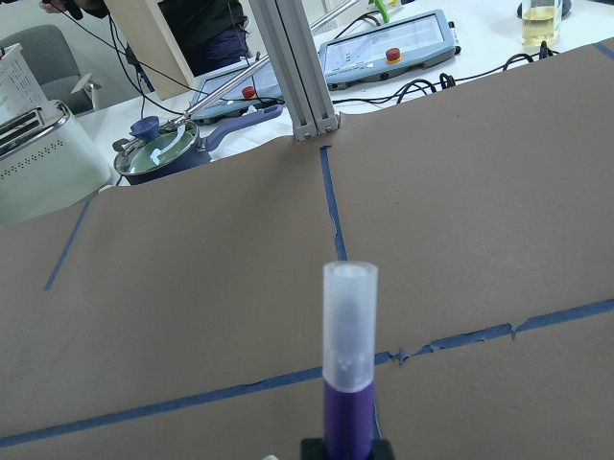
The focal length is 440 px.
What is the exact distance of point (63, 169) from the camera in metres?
0.861

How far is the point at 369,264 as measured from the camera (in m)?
0.446

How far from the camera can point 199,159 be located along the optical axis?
0.825 meters

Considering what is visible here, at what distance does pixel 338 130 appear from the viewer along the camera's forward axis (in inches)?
25.75

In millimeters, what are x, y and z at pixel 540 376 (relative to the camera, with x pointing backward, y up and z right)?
(-328, -110, 172)

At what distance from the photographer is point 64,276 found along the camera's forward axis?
0.605 meters

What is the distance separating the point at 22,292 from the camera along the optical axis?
608 millimetres

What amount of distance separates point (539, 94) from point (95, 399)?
2.070 feet

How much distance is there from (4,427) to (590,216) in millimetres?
614

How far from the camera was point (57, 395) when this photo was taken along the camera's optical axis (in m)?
0.458

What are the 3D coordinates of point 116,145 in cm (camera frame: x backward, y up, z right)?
(-85.2, 16.0, -36.8)

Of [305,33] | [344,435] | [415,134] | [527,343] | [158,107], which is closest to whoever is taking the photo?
[344,435]

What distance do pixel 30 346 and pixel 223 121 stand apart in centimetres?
64.3

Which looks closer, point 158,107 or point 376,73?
point 376,73

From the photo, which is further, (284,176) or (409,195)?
(284,176)

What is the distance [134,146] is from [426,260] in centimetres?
60.4

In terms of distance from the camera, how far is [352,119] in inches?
26.25

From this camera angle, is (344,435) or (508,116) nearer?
(344,435)

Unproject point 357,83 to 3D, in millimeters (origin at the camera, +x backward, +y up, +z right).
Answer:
(-953, 311, 106)

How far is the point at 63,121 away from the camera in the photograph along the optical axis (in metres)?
0.845

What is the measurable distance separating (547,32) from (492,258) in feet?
2.091

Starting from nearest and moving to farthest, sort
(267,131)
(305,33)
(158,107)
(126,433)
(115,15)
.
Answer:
(126,433)
(305,33)
(267,131)
(115,15)
(158,107)

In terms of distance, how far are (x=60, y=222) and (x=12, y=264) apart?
0.301 ft
